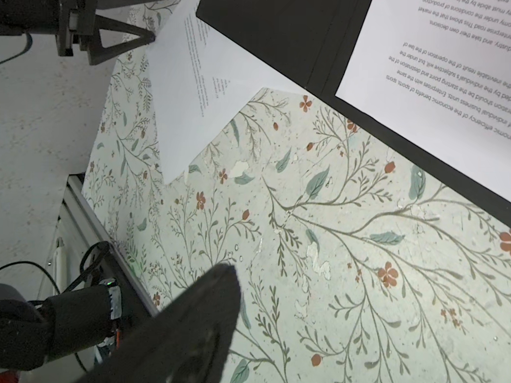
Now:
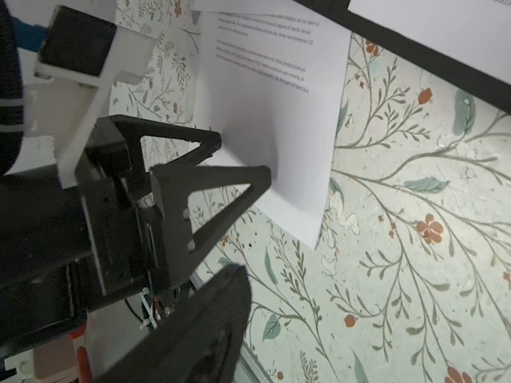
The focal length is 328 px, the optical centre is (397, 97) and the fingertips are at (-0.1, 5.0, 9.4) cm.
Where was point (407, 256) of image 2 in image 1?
[369, 298]
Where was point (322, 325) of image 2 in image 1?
[290, 366]
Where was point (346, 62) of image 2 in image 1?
[330, 134]
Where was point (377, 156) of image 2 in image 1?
[350, 213]
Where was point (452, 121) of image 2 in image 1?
[409, 188]
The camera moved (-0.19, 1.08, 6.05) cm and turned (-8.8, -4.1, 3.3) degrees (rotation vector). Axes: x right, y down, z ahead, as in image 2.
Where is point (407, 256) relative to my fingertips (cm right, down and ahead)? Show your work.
In image 1: (369, 298)
Lens distortion: small, but non-square pixels can throw off triangulation
Depth by eye ≈ 18.3 cm
Right of the camera ≈ 0.6 cm
Down from the camera ≈ 8.3 cm
From the fingertips = (right, down, depth) - fingertips = (0.6, 8.3, 18.3) - (-0.1, 5.0, 9.4) = (0.7, 3.3, 8.9) cm
Between the fingers? no
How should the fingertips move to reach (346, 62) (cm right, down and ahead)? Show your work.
In image 1: (330, 134)
Lens distortion: small, but non-square pixels can throw off triangulation
Depth by eye ≈ 21.0 cm
Right of the camera = (x - centre x) · depth / focal length = (346 - 397) · 21.0 / 328 = -3.3 cm
Down from the camera = (y - centre y) · depth / focal length = (62 - 97) · 21.0 / 328 = -2.2 cm
From the fingertips = (right, down, depth) - fingertips = (-3.3, -2.2, 21.0) - (-0.1, 5.0, 9.4) = (-3.2, -7.2, 11.6) cm
Between the fingers? no
